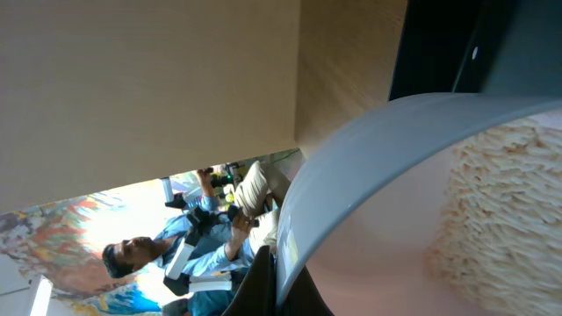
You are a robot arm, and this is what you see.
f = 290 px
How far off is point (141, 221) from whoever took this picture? 2534 millimetres.
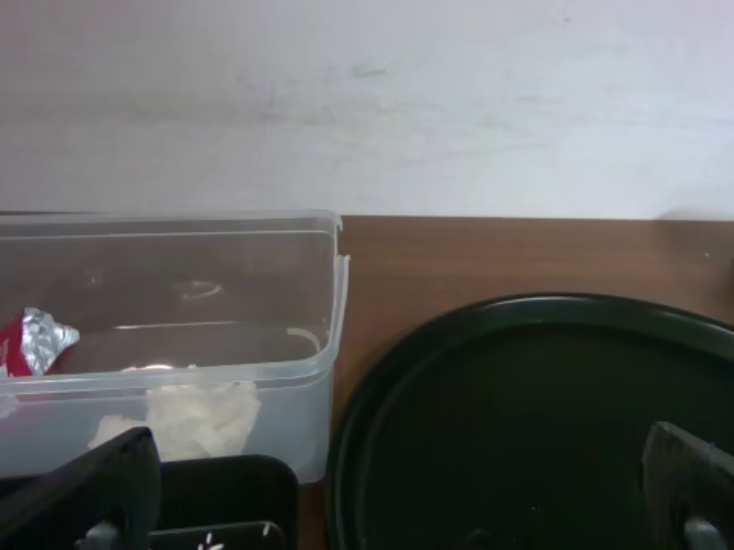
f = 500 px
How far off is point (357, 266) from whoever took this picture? 520 millimetres.
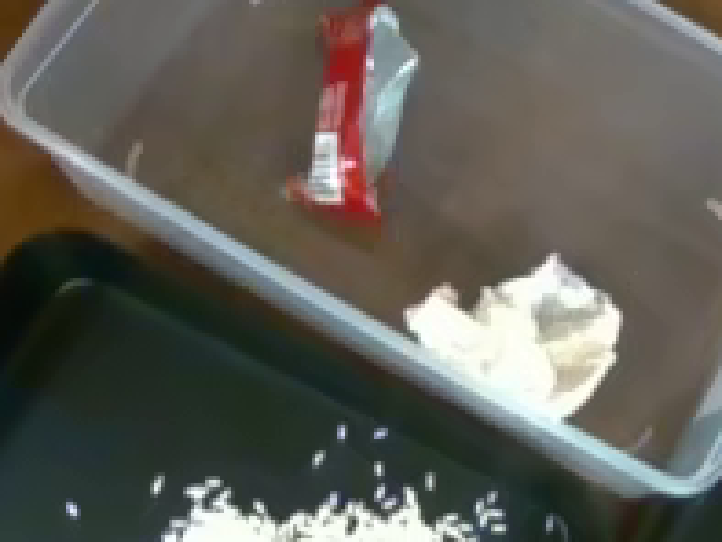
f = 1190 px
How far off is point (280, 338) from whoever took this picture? 545 millimetres.
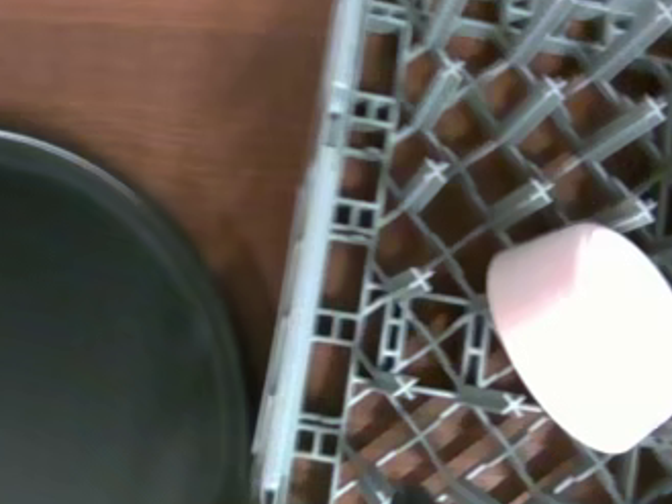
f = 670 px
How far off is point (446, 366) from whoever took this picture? 387 millimetres.
